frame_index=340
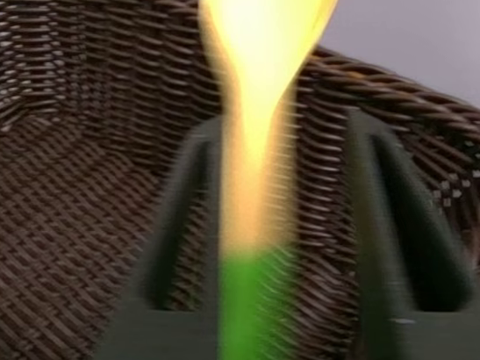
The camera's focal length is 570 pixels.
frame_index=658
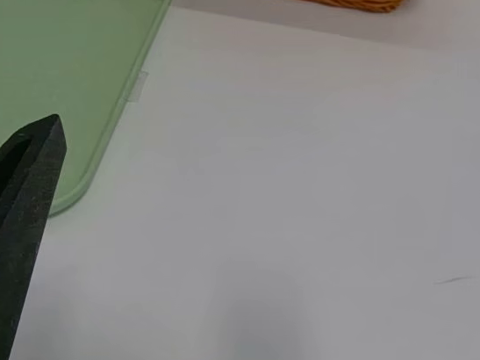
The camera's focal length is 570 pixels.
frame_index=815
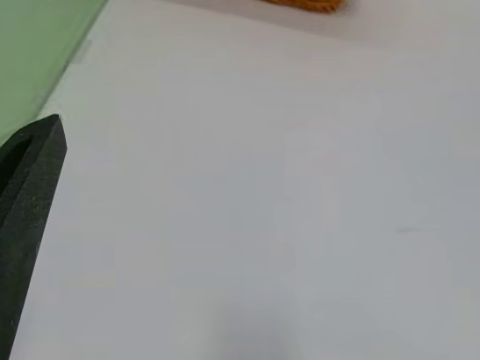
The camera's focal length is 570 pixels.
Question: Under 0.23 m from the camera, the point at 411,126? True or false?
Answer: False

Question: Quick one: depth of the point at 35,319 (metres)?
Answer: 0.207 m

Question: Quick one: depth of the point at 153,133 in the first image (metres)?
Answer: 0.341 m

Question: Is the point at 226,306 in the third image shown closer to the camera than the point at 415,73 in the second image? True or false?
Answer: True

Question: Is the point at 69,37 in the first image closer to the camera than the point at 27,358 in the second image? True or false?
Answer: False

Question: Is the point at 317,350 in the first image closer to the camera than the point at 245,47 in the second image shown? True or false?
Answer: True

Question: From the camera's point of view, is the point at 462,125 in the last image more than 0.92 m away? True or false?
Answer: False

